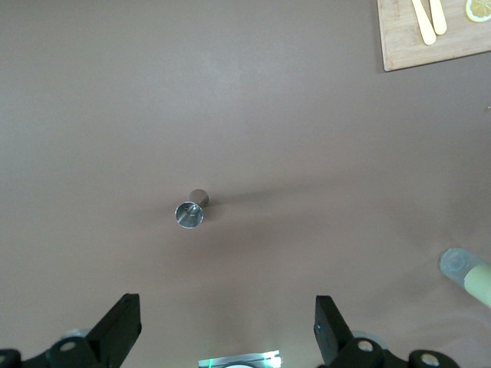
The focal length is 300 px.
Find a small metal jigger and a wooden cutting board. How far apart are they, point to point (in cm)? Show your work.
Small metal jigger: at (189, 211), depth ≈ 51.8 cm
Wooden cutting board: at (466, 37), depth ≈ 55.4 cm
Offset in the image plane ≈ 60.4 cm
Depth offset = 55.4 - 51.8 = 3.6 cm
Total distance = √(offset in the image plane² + depth offset²) = √(60.4² + 3.6²) = 60.5 cm
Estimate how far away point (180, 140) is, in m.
0.59
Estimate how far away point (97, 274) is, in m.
0.65
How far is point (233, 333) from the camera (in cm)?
69.7
